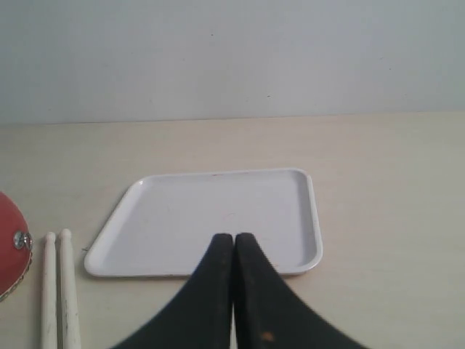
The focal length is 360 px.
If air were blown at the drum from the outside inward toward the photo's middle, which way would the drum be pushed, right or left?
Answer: right
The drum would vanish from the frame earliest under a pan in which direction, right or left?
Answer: right
